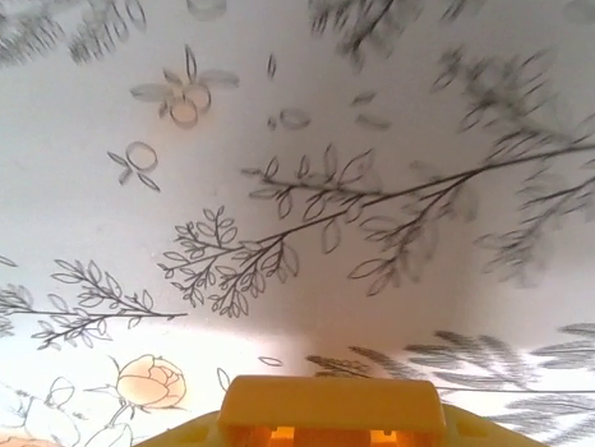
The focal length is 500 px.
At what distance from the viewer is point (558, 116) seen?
0.08 metres

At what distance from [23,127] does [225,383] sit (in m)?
0.07

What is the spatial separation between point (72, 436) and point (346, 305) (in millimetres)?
87

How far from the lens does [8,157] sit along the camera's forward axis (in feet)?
0.34

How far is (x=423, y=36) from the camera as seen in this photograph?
0.08 metres

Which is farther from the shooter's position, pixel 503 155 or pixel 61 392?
pixel 61 392

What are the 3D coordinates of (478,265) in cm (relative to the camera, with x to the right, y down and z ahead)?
(3.6, 0.8, 9.6)

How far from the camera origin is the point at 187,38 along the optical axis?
0.289 feet

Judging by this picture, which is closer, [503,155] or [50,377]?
[503,155]

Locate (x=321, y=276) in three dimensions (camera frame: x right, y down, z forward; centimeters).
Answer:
(0.5, 1.1, 10.3)

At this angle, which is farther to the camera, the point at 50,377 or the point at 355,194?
the point at 50,377

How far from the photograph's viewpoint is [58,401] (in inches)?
5.09

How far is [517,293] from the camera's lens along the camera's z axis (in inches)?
3.84

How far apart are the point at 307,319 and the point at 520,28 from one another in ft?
0.22

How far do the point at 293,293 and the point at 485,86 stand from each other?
55 mm

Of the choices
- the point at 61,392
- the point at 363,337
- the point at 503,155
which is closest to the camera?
the point at 503,155

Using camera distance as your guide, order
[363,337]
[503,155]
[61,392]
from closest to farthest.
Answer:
[503,155], [363,337], [61,392]

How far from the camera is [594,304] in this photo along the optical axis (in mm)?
96

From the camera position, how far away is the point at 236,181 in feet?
0.32

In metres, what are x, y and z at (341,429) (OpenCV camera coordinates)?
(0.007, 0.032, 0.077)

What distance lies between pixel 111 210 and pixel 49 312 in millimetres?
34

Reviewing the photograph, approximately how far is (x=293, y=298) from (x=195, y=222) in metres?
0.03

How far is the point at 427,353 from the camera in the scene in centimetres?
10.7
